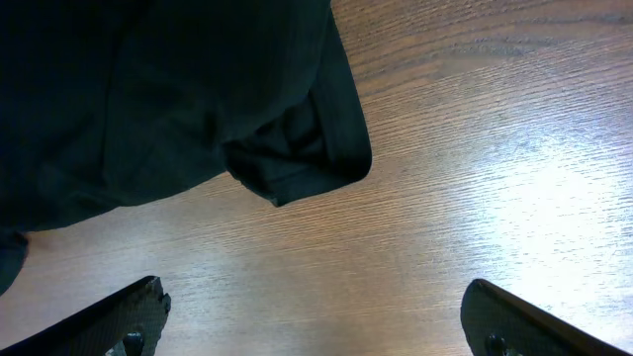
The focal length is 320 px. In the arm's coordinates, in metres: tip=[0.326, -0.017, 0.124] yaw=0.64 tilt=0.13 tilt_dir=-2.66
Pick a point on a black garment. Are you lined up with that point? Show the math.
Black garment: at (165, 92)
Where the gripper would land: (340, 155)
Offset right in the picture ≈ -0.115 m
Offset up in the picture ≈ 0.037 m
Picture right, in the arm's axes = (cos(yaw), sin(yaw)) = (cos(0.64), sin(0.64)) = (0.802, 0.597)
Picture up, in the arm's axes = (-sin(yaw), cos(yaw)) = (-0.597, 0.802)
Move = offset right × picture right + offset up × picture up = -0.115 × (0.802, 0.597) + 0.037 × (-0.597, 0.802) = (-0.114, -0.039) m
Target = tip + move = (0.326, -0.017) + (-0.114, -0.039) = (0.212, -0.056) m
Length of the move = √((-0.114)² + (-0.039)²) = 0.120 m
Lined up (within 0.02 m)? 0.120 ≥ 0.02, so no
